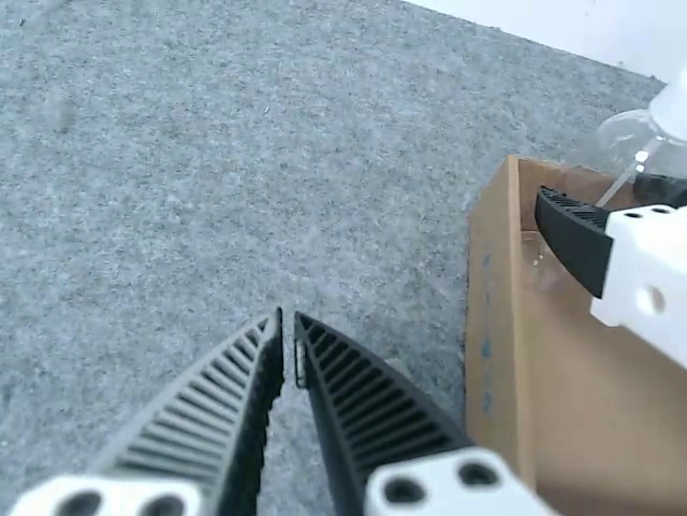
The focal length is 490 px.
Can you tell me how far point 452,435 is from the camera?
0.087 meters

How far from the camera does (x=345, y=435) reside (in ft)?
0.294

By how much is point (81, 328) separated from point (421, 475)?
182 millimetres

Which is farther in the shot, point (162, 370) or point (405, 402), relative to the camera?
point (162, 370)

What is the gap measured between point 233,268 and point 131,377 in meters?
0.064

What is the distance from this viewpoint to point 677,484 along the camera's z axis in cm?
21.1

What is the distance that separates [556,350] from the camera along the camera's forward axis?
226mm

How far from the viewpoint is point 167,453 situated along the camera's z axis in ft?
0.277

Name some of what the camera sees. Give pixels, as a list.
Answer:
- box [492, 324]

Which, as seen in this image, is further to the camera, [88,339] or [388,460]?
[88,339]

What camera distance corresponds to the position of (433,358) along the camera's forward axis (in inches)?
9.06

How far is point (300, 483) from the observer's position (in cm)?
19.5

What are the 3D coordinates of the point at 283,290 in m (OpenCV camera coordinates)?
(-0.024, 0.015, 0.232)

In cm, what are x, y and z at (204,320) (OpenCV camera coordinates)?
(-5.9, 2.7, 22.0)

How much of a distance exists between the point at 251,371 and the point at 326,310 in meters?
0.125

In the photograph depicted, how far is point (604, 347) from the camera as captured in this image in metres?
0.230

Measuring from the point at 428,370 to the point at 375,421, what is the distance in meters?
0.142
